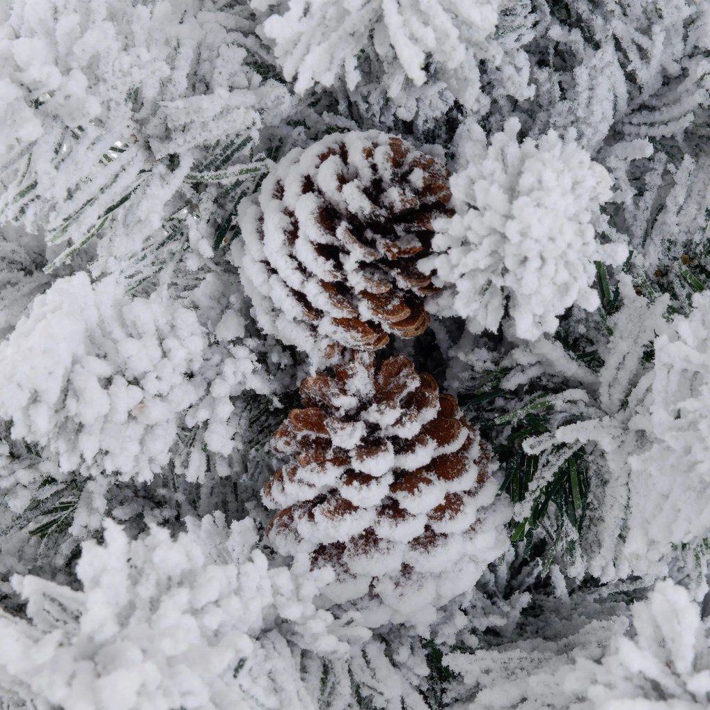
The real width of the snow-covered pine cone at (386, 491) is roughly 52 mm.
